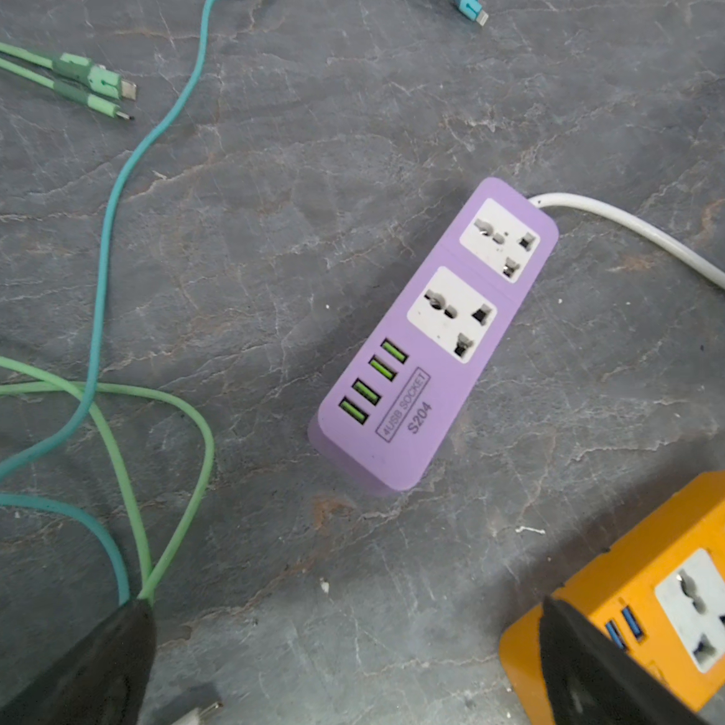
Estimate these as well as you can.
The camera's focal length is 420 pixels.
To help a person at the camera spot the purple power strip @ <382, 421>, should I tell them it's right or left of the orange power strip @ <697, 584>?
left
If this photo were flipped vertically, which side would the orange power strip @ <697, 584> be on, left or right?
right
